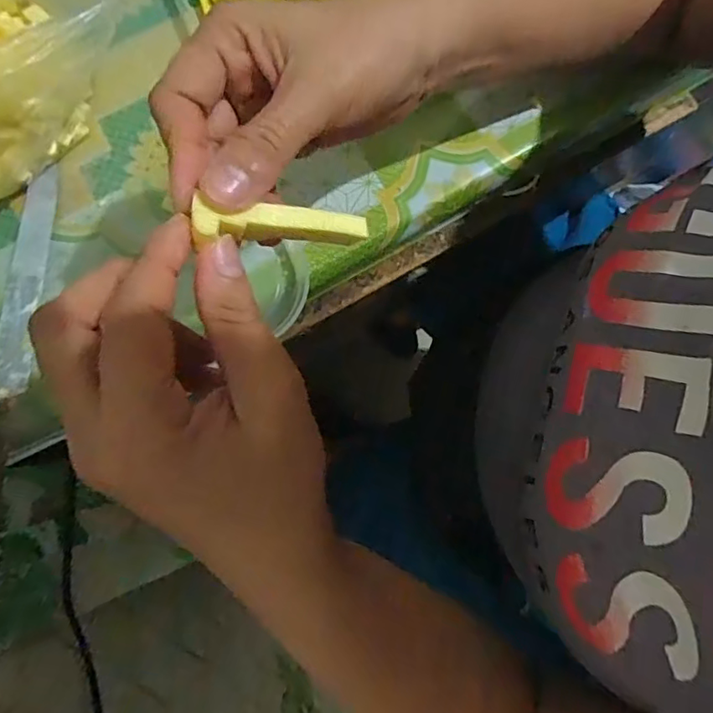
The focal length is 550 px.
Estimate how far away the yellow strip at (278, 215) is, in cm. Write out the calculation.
Endpoints: (190, 216), (368, 237)
True span ≈ 6.7 cm
Span in pixels = sqrt((368 - 190)^2 + (237 - 216)^2) = 179 px
Depth = focal length * true span / span in pixels = 550 * 6.7 / 179 = 20.6 cm
